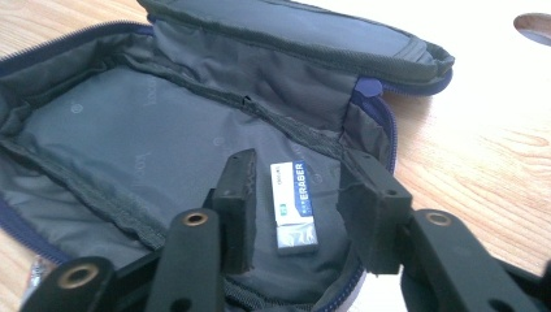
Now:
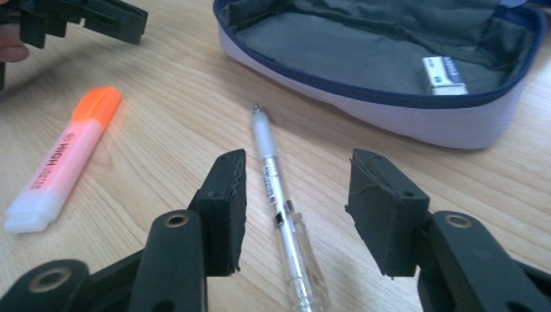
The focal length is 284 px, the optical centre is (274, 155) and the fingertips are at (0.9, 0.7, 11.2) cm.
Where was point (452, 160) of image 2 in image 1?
out of view
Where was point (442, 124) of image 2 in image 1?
out of view
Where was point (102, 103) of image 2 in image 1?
out of view
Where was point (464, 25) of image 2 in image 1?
[323, 106]
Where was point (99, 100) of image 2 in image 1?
out of view
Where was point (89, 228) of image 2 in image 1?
out of view
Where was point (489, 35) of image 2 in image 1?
[349, 123]
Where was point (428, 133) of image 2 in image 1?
out of view
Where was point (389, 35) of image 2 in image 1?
[242, 108]
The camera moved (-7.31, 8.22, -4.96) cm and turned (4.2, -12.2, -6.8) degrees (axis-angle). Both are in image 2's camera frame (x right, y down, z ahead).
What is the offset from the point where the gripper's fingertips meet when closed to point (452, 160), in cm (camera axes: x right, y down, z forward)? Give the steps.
Match in image 1: out of view, so can't triangulate
Estimated depth ≈ 15.5 cm
Right of the camera = (x - centre x) * depth / focal length = (452 - 274) * 15.5 / 284 = 9.7 cm
Down from the camera = (y - centre y) * depth / focal length = (160 - 155) * 15.5 / 284 = 0.3 cm
Offset = (right, down, depth) - fingertips = (9.7, 0.3, 15.5) - (0.9, 0.7, 11.2) = (8.8, -0.4, 4.3) cm
Between the fingers? no
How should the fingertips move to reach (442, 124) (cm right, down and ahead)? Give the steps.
Match in image 1: out of view, so can't triangulate
Estimated depth ≈ 14.1 cm
Right of the camera = (x - centre x) * depth / focal length = (442 - 274) * 14.1 / 284 = 8.3 cm
Down from the camera = (y - centre y) * depth / focal length = (124 - 155) * 14.1 / 284 = -1.5 cm
Offset = (right, down, depth) - fingertips = (8.3, -1.5, 14.1) - (0.9, 0.7, 11.2) = (7.4, -2.2, 2.9) cm
Between the fingers? no
